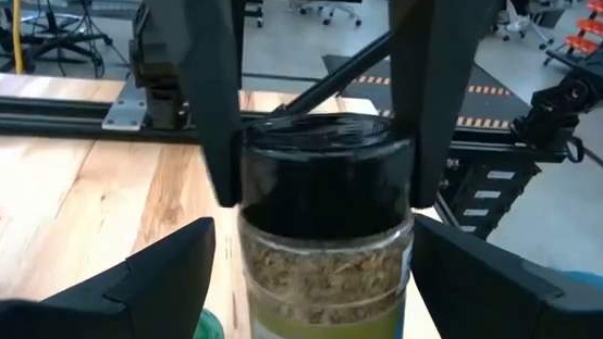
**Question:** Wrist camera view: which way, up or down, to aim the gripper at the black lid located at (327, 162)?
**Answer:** Head up to aim at the black lid located at (327, 162).

